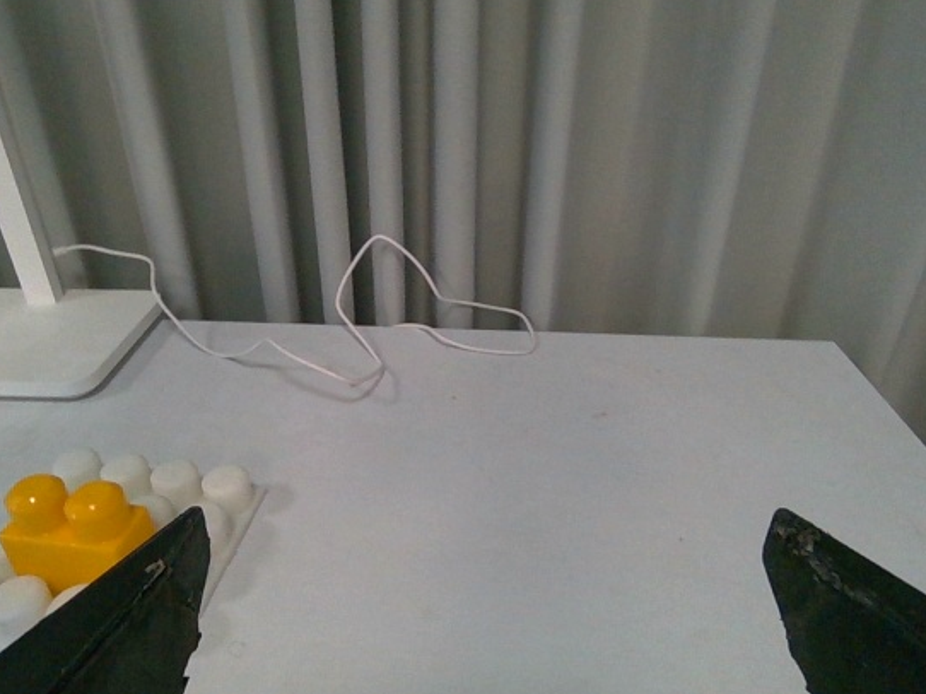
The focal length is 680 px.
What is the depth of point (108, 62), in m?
0.543
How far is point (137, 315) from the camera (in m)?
0.583
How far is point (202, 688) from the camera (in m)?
0.296
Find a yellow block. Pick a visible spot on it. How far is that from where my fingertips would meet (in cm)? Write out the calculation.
Where the fingertips would meet: pixel (471, 525), depth: about 10.0 cm
Yellow block: pixel (62, 539), depth: about 30.9 cm
Forward = object depth - fingertip depth = 30.9 - 10.0 = 20.9 cm
Right of the fingertips: about -17.0 cm
Down from the fingertips: about 5.4 cm
Total distance = sqrt(forward^2 + right^2 + down^2) = sqrt(20.9^2 + (-17.0)^2 + 5.4^2) = 27.5 cm
